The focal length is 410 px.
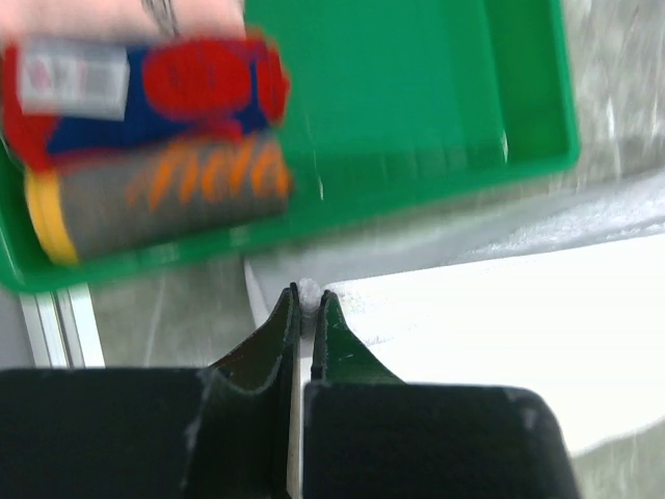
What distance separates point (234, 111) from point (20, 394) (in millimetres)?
218

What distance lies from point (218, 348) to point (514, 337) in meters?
0.198

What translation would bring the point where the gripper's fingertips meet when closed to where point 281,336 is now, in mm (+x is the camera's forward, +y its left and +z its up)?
(-50, 6, -3)

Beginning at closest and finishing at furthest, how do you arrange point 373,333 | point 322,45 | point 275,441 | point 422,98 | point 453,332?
point 275,441, point 373,333, point 453,332, point 322,45, point 422,98

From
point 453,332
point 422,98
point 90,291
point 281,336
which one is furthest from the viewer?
point 422,98

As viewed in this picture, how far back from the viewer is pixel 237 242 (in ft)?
0.748

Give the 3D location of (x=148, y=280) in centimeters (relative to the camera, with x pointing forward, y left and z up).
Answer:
(26.8, 12.1, -1.8)

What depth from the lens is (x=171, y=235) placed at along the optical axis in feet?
0.729

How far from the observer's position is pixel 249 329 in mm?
291

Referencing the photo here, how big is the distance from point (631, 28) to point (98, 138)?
1.572ft

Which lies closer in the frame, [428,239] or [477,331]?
[477,331]

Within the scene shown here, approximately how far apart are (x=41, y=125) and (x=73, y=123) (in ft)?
0.047

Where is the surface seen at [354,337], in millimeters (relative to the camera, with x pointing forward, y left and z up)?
(100, -6, -21)

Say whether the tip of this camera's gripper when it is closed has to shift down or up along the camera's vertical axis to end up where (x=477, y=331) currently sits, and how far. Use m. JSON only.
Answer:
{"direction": "down", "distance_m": 0.028}

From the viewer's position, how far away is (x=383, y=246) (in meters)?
0.321

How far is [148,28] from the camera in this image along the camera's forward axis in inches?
8.51

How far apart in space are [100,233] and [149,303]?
7.4 cm

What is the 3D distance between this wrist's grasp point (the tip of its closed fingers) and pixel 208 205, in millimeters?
105

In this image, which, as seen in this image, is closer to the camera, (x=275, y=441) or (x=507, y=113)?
(x=275, y=441)

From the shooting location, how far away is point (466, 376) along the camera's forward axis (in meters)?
0.265

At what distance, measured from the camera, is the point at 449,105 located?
331 millimetres

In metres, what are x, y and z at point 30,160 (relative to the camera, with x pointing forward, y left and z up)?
(0.202, 0.151, 0.046)

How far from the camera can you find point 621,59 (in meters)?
0.391

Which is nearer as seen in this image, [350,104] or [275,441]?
[275,441]

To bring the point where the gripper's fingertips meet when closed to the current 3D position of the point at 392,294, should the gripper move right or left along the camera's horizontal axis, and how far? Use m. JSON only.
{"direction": "right", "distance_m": 0.035}

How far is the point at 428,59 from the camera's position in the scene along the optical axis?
323 millimetres

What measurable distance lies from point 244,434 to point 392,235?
28.2 centimetres
